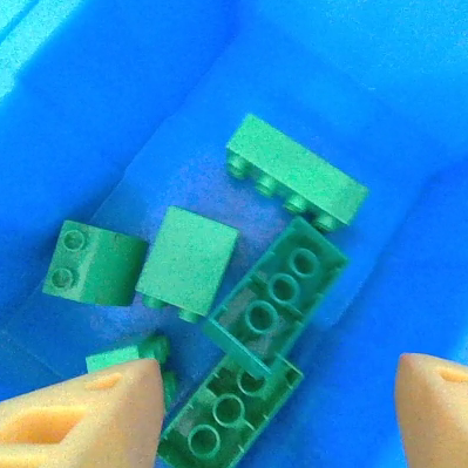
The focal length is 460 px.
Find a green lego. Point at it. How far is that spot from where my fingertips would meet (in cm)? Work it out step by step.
Where the fingertips would meet: pixel (280, 379), depth ≈ 9.3 cm
Green lego: pixel (290, 170), depth ≈ 20.0 cm
Forward = object depth − fingertip depth = 20.0 − 9.3 = 10.7 cm
Right of the fingertips ≈ 0.6 cm
Down from the fingertips ≈ -5.1 cm
Total distance = √(forward² + right² + down²) = √(10.7² + 0.6² + (-5.1)²) = 11.9 cm
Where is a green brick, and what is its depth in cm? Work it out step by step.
Pixel: (194, 246)
Edge pixels: (170, 304), (205, 217)
Size in the image = √((205 − 170)² + (304 − 217)²) = 94 px
Actual size ≈ 3.8 cm
Depth = focal length × actual size / size in the image = 460 × 3.8 / 94 = 18.6 cm
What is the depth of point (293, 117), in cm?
23.6
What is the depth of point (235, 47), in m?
0.24
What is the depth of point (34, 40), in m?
0.12
